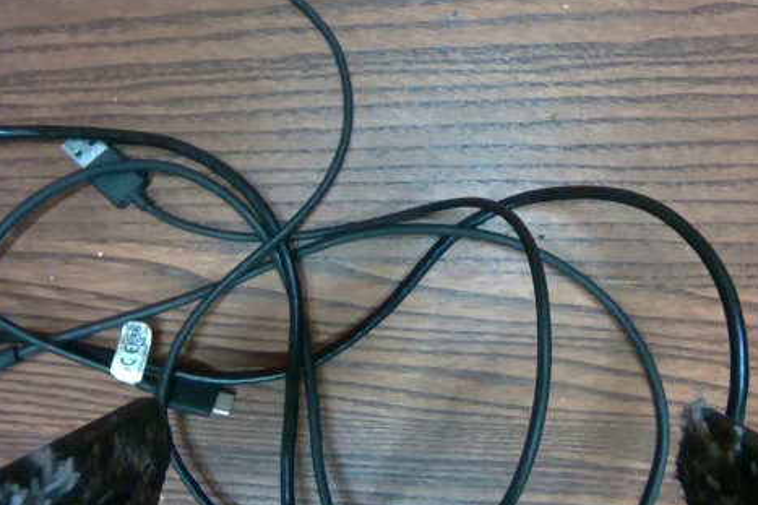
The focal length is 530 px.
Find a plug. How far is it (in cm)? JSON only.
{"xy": [124, 185], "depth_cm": 19.2}
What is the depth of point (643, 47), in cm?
21.4
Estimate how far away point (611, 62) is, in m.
0.213
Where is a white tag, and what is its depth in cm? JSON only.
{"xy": [133, 340], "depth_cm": 18.7}
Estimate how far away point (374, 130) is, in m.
0.205
